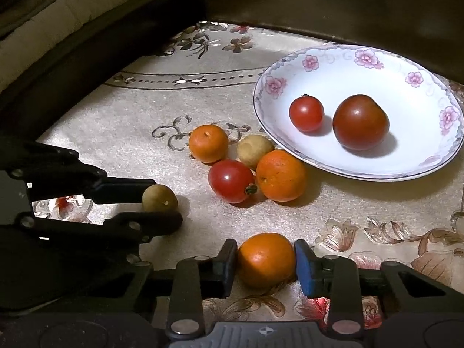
Which way, right or left in the image, would the small red tomato at column 232, row 180 be shoved if the brown fruit at column 359, row 123 were pushed straight into it?
Left
Which of the brown fruit at column 359, row 123 or the small red tomato at column 232, row 180 could be slid left, as the camera sees it, without getting any closer to the other?
The small red tomato
Suppose the wrist-camera picture is spun 180 degrees. Of the small red tomato at column 232, row 180 or the brown fruit at column 359, row 123, which ends up closer to the image's bottom?
The brown fruit
